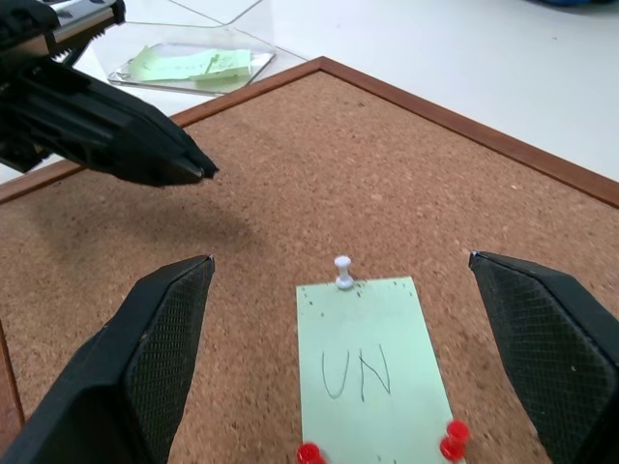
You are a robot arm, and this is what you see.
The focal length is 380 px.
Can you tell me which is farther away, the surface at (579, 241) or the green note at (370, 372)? The surface at (579, 241)
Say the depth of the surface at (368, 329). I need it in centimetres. Approximately 15.0 cm
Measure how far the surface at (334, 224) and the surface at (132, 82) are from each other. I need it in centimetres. Approximately 28.2 cm
